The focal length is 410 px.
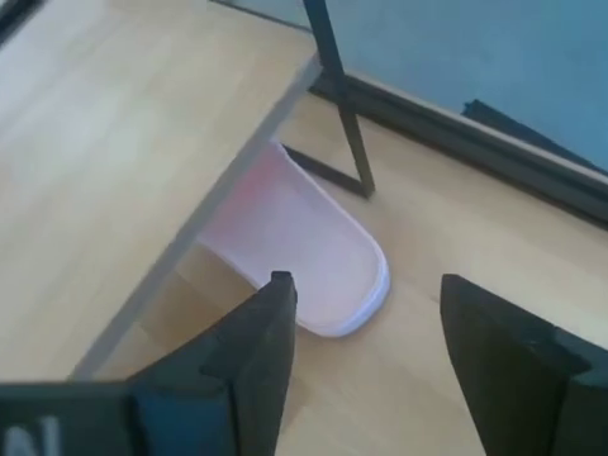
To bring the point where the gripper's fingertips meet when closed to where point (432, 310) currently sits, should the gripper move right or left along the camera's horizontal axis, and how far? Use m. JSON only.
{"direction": "right", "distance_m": 0.065}

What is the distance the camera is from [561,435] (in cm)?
5.7

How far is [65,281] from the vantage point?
7.35 inches

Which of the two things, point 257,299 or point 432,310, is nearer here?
point 257,299

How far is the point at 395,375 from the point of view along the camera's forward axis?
258mm

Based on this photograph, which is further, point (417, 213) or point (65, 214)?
point (417, 213)

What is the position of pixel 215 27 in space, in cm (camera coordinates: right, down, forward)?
(-4.5, -10.5, 21.7)

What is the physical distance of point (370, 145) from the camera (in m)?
0.33

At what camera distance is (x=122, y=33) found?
240 millimetres

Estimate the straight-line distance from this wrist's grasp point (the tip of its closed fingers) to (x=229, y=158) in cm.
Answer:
10.3

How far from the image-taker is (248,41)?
206 mm

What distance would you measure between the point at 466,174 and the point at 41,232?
261mm

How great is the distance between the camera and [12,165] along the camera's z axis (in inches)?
8.89

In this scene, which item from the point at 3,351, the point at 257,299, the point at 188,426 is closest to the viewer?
the point at 188,426

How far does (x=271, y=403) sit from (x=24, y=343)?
151mm

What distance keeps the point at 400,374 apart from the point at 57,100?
257 millimetres

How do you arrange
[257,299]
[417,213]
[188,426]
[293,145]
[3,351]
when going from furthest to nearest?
[293,145] → [417,213] → [3,351] → [257,299] → [188,426]

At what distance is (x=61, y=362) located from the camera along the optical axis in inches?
6.70

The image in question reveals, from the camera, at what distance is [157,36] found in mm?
229

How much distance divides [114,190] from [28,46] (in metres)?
0.14

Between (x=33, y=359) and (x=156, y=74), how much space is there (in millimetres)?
144

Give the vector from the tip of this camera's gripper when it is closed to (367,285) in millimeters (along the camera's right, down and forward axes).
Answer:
(25, 21, 171)

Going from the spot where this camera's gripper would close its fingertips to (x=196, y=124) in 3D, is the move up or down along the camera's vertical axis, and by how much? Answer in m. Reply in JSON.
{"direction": "up", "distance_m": 0.067}

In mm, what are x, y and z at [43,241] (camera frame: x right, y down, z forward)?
(-120, 6, 199)

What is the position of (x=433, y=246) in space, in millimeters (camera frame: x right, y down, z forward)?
(91, 13, 280)

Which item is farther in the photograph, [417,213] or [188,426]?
[417,213]

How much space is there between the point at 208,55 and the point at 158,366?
0.19 metres
